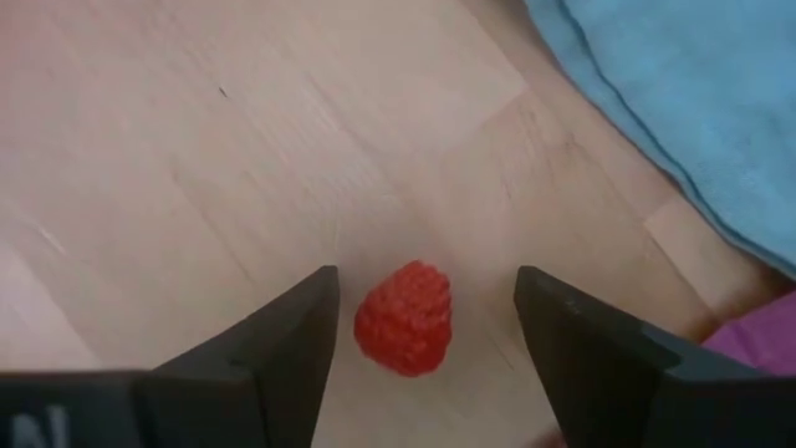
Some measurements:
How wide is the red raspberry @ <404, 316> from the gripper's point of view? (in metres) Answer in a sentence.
The red raspberry @ <404, 316> measures 0.021 m across.
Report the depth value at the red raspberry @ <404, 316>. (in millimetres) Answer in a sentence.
The distance between the lens and the red raspberry @ <404, 316> is 86 mm.
